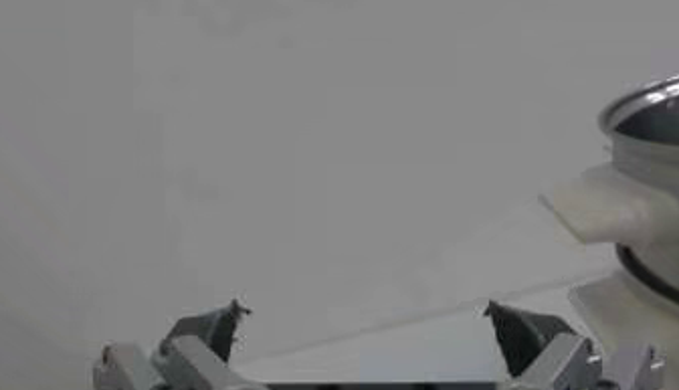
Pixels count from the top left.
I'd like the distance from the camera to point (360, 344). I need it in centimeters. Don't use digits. sixty-seven centimetres
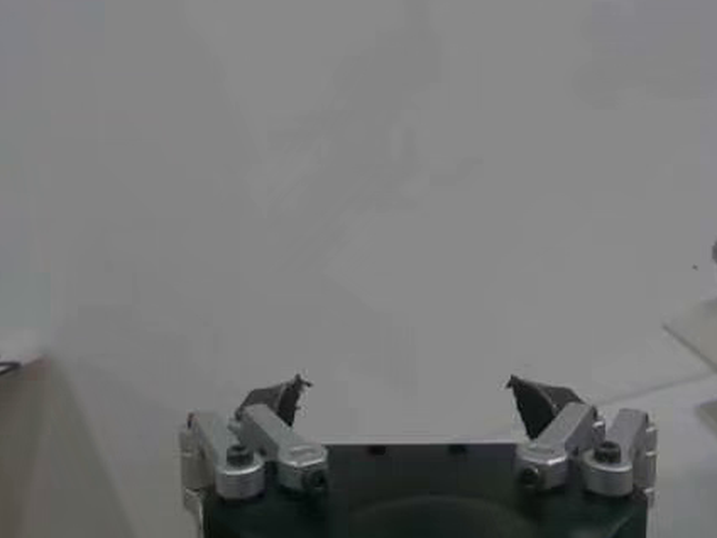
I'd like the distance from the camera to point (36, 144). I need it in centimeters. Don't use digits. sixty-one centimetres
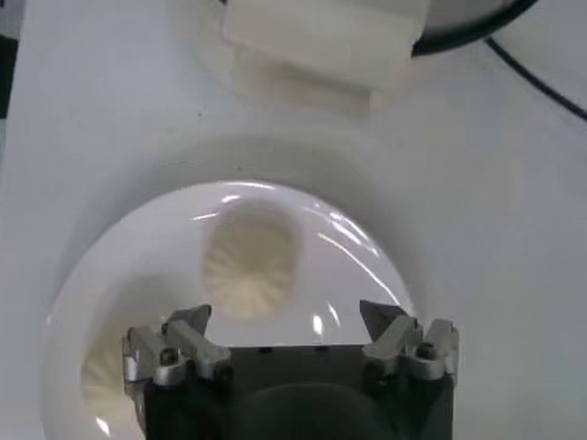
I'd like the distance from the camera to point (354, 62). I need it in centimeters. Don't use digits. seventeen centimetres
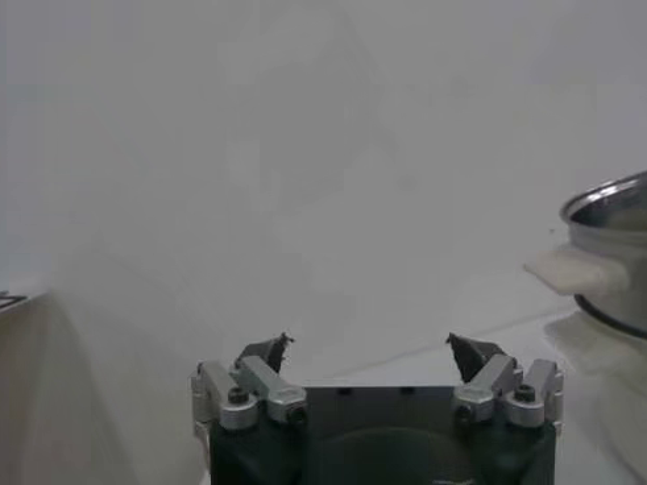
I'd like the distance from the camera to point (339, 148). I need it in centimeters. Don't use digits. sixty-two centimetres
